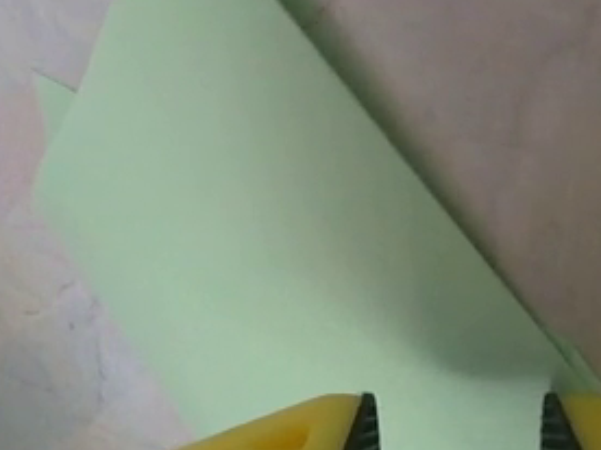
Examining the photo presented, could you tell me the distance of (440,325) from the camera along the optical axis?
0.324ft

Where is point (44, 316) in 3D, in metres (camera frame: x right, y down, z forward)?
(-0.053, 0.019, 0.197)

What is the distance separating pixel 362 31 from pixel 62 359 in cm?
14.0

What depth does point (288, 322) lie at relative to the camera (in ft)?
0.41

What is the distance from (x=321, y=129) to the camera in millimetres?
97

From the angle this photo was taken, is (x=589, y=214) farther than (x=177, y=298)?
No

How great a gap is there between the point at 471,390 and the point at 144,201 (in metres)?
0.06

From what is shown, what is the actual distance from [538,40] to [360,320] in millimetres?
50

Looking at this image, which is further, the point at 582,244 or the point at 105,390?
the point at 105,390

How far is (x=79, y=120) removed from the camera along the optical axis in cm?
14.0

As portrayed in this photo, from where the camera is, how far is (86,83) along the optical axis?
133mm

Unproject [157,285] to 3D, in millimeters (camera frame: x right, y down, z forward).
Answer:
(-23, 10, 148)

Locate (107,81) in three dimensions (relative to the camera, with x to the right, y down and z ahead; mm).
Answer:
(-27, -21, 128)

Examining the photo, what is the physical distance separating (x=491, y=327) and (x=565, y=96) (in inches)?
1.20

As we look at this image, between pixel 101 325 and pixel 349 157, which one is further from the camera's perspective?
pixel 101 325

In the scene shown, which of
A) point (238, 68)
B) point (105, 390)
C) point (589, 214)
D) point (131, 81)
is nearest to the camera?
point (589, 214)

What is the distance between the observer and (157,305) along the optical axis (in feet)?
0.50

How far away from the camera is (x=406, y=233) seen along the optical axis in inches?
3.75

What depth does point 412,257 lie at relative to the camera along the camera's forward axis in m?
0.10

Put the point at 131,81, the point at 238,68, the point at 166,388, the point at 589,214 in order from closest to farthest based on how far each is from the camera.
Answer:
the point at 589,214 → the point at 238,68 → the point at 131,81 → the point at 166,388

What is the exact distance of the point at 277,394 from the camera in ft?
0.45
